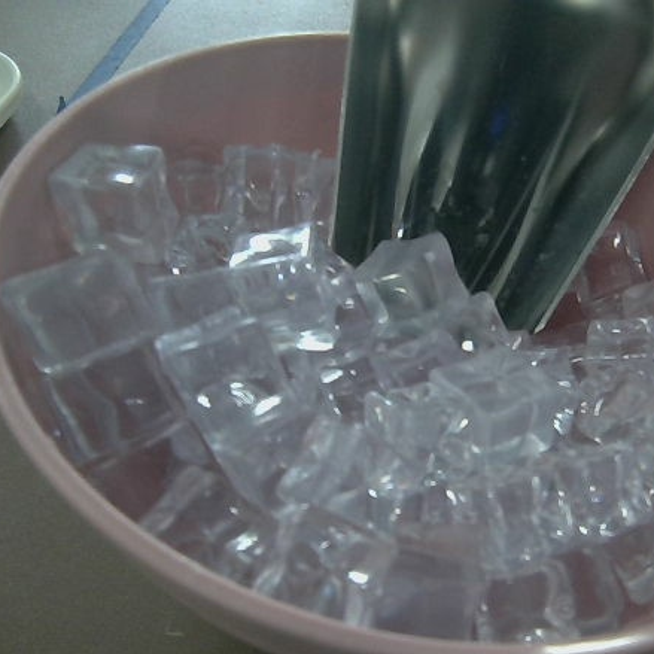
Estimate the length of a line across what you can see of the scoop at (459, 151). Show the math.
Actual size ≈ 8.9 cm
Edges: (340, 142), (640, 167)
Size in pixels = √((640 − 340)² + (167 − 142)²) = 301 px
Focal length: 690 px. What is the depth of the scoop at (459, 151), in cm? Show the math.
Depth = focal length × actual size ÷ size in pixels = 690 × 8.9 ÷ 301 = 20.4 cm
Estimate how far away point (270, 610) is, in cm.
11.0
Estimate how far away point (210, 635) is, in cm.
19.1
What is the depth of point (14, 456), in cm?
21.4
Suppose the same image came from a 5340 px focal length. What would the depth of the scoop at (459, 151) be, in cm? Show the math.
Depth = focal length × actual size ÷ size in pixels = 5340 × 8.9 ÷ 301 = 157.9 cm
